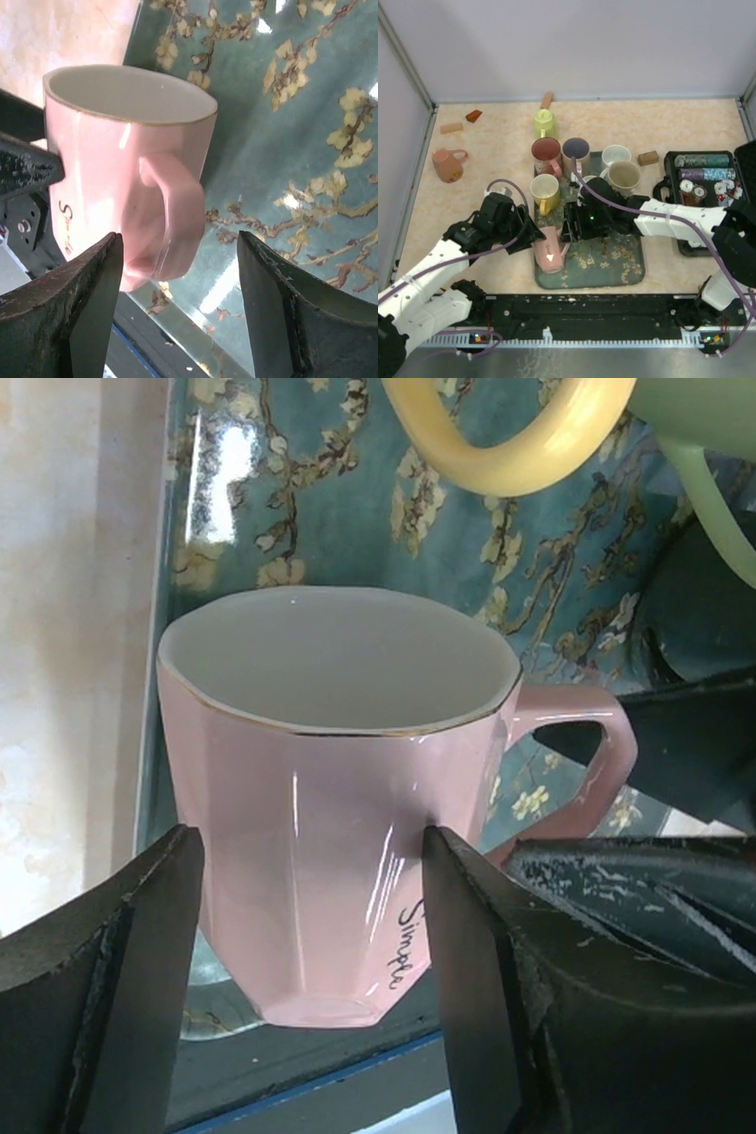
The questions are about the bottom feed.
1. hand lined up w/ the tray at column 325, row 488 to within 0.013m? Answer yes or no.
No
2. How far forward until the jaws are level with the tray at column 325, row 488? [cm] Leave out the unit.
9.6
